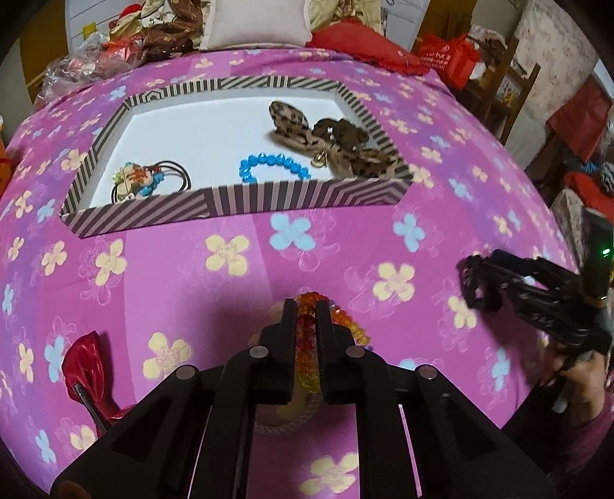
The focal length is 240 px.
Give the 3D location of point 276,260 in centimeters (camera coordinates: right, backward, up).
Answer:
(-2.1, -17.7, -0.7)

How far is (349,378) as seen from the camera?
6.9 cm

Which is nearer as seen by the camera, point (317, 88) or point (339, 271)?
point (339, 271)

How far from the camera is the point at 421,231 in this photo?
217 millimetres

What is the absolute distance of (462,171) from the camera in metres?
0.30

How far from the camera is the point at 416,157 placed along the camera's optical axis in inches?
11.23

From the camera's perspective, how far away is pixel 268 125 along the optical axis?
25.9cm

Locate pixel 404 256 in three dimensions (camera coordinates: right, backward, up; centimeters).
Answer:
(9.0, -19.8, -0.5)

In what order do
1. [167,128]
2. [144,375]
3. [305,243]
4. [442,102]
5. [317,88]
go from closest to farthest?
[144,375], [305,243], [167,128], [317,88], [442,102]

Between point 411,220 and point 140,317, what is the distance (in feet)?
0.84

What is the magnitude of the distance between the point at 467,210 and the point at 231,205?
0.925 ft

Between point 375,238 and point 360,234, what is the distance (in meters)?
0.01

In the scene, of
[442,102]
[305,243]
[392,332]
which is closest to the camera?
[392,332]

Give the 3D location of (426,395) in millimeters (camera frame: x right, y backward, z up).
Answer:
(37, -54, -43)

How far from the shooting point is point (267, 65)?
366 millimetres

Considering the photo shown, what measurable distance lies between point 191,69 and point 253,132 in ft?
1.09

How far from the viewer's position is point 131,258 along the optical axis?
0.16 m

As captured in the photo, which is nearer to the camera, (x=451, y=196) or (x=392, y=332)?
(x=392, y=332)

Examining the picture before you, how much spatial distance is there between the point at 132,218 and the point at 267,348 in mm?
158

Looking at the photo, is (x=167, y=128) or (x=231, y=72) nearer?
(x=167, y=128)

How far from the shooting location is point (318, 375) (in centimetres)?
11.5

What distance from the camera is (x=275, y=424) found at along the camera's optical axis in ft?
0.40

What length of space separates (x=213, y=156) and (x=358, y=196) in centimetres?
15.1
